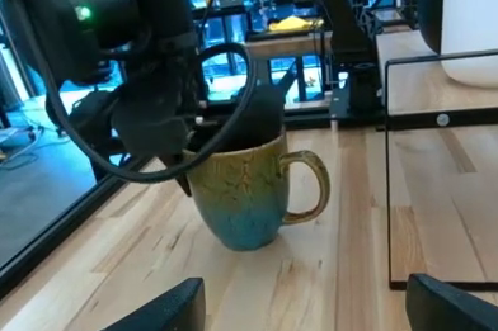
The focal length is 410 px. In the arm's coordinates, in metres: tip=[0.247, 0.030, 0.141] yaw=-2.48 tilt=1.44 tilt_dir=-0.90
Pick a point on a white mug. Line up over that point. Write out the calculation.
White mug: pixel (494, 19)
Going straight down, the gripper lands: below the picture
Error right in the picture ≈ 0.151 m
Error up in the picture ≈ 0.220 m
Picture right, in the arm's axes = (cos(yaw), sin(yaw)) = (cos(-2.48), sin(-2.48)) = (-0.789, -0.614)
Picture up, in the arm's axes = (-sin(yaw), cos(yaw)) = (0.614, -0.789)
Move = error right * picture right + error up * picture up = 0.151 * (-0.789, -0.614) + 0.220 * (0.614, -0.789) = (0.016, -0.266) m
Goal = tip + move = (0.247, 0.030) + (0.016, -0.266) = (0.263, -0.236) m
Distance to move = sqrt(0.016^2 + (-0.266)^2) = 0.266 m
Lined up before moving (within 0.02 m)? 0.266 >= 0.02, so no
